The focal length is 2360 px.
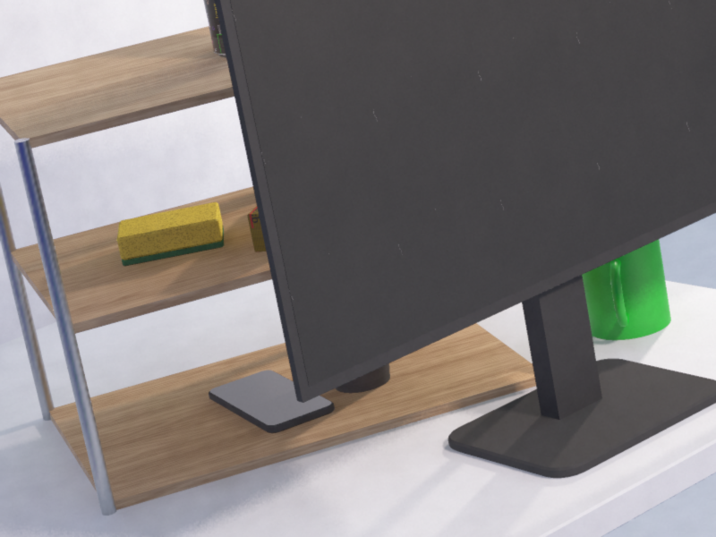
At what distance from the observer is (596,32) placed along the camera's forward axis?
210.7 cm

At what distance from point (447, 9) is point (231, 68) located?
223 mm

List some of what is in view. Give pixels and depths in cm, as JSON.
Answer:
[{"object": "monitor", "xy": [477, 191], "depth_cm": 204.3}, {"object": "mug", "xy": [628, 295], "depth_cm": 233.3}]

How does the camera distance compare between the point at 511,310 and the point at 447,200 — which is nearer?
the point at 447,200

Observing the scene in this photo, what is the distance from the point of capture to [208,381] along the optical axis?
2430mm

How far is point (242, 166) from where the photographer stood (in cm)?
289.4

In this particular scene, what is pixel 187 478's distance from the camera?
2.188 metres

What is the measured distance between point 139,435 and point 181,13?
676 mm

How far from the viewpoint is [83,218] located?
2.758 m

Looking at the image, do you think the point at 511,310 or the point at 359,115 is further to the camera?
the point at 511,310

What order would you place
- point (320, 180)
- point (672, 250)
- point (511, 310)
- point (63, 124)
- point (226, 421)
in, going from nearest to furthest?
point (320, 180), point (63, 124), point (226, 421), point (511, 310), point (672, 250)

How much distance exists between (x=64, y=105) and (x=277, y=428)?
1.210 feet

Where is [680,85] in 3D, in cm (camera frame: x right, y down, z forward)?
(29.8, -16.9, 218.2)

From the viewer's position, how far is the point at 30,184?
2.068 metres

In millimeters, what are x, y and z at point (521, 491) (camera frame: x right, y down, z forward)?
(141, 193, 2042)

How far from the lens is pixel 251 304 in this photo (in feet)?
8.782

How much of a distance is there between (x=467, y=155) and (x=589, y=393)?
0.924 feet

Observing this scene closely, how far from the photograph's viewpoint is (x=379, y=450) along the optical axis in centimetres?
219.1
